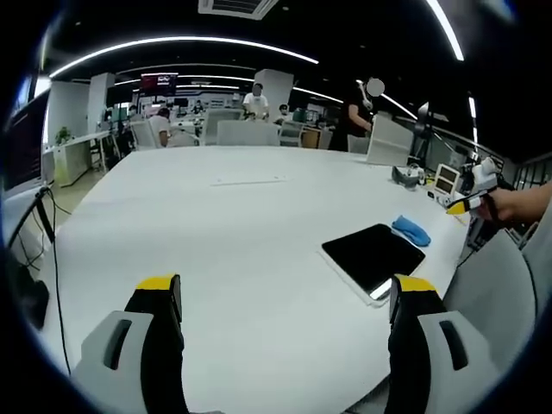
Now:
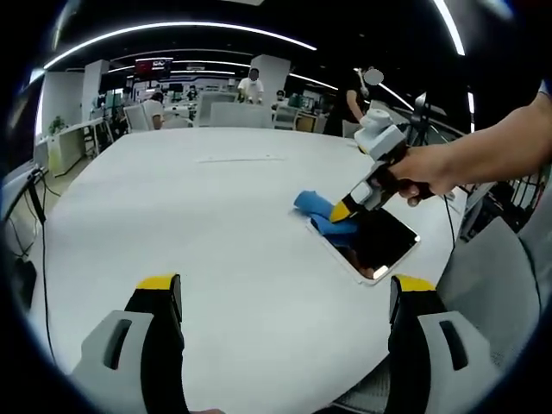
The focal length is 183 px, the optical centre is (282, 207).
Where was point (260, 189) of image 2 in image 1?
[271, 213]
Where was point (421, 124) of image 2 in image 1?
[425, 133]
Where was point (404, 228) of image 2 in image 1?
[410, 246]
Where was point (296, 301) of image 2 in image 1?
[308, 324]
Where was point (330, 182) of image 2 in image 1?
[338, 201]
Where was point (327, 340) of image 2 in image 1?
[337, 357]
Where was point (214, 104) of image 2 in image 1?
[220, 122]
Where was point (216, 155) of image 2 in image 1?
[225, 177]
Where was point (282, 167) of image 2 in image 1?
[290, 189]
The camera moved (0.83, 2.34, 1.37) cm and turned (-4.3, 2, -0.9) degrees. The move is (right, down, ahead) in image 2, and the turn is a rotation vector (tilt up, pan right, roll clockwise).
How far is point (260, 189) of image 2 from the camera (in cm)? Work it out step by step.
In image 1: (271, 213)
Lens distortion: small
With the camera's turn undone = (271, 213) rotated by (4.3, -2, 0.9) degrees = (265, 199)
Shift in y = 199 - 189 = 10 px
Pixels from centre = 199 - 207 = -8 px
Depth = (focal length * move down - pixels from centre * move ahead) / shift = (183 * 2.34 - (-8) * 1.37) / 10 = (428.22 - (-10.96)) / 10 = 439.18 / 10 = 43.9 cm
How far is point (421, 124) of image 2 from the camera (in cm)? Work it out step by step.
In image 1: (425, 133)
Lens distortion: too large to triangulate
Depth by eye: about 151.4 cm
